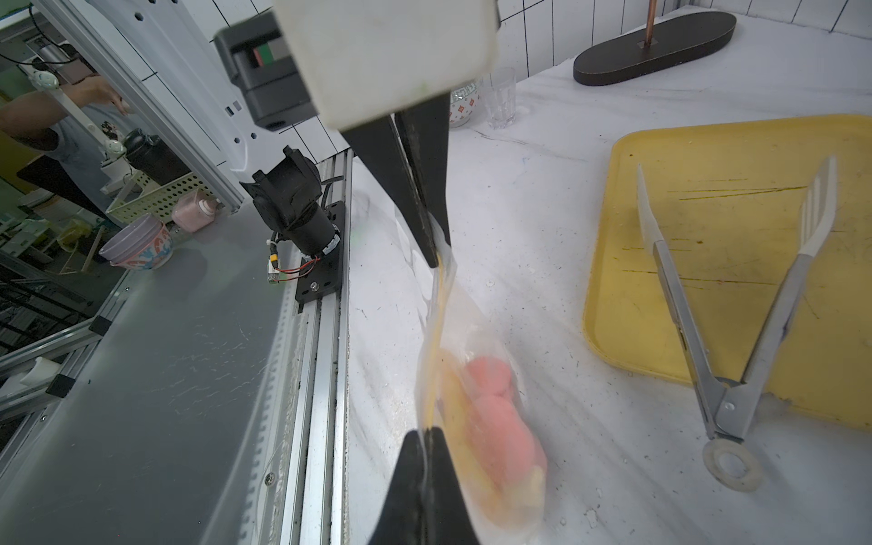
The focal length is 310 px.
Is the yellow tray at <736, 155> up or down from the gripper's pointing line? up
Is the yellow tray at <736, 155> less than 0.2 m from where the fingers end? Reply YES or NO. NO
